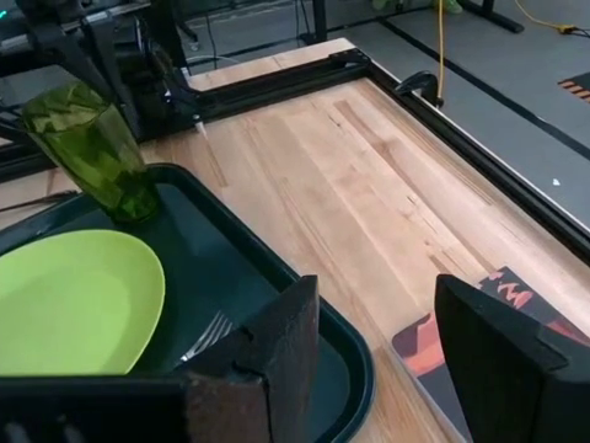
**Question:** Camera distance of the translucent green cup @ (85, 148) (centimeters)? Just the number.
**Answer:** 38.9

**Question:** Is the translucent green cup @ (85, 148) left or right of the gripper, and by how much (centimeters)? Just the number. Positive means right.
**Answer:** -26.7

